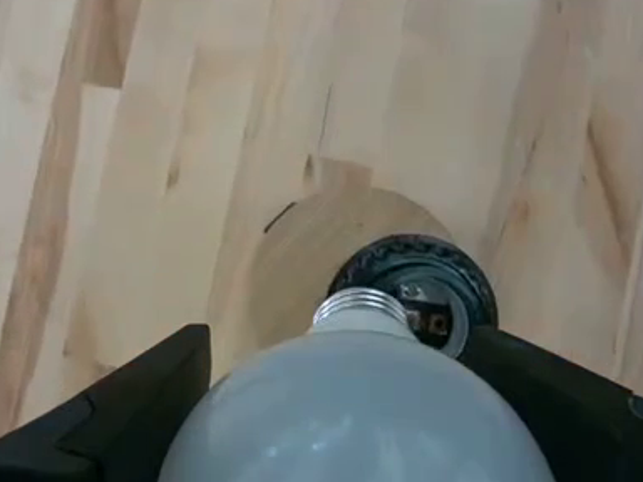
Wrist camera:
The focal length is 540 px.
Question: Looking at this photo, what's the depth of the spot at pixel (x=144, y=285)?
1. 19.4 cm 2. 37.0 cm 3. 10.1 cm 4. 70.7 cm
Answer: 2.

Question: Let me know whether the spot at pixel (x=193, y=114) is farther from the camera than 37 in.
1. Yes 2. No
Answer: 2.

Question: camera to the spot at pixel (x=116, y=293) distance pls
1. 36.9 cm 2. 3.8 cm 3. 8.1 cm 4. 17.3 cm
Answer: 1.

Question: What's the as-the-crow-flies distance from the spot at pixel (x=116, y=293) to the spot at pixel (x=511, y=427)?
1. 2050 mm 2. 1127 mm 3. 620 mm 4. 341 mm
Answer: 4.

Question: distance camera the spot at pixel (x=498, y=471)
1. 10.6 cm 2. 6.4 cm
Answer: 2.

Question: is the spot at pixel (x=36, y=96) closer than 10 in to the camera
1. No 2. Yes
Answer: 1.

